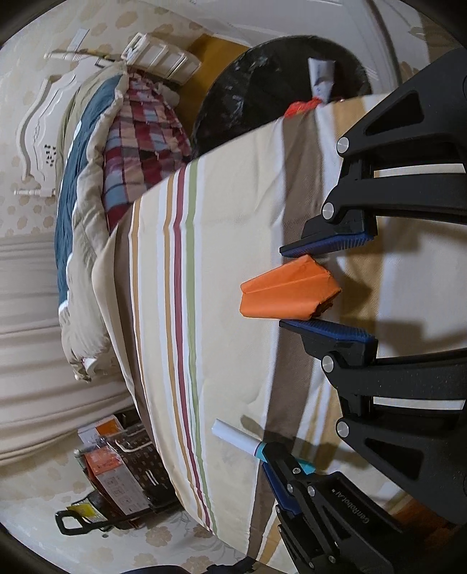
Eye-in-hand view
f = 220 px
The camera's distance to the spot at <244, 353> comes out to 171 mm.
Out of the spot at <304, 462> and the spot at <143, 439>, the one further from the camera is the spot at <143, 439>.
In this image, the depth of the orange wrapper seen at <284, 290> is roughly 111 mm.
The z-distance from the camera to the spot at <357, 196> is 60 mm.
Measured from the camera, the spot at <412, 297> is 88 mm away.
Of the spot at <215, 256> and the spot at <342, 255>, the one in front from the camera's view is the spot at <342, 255>.
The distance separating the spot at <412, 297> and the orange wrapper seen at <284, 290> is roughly 72 mm.
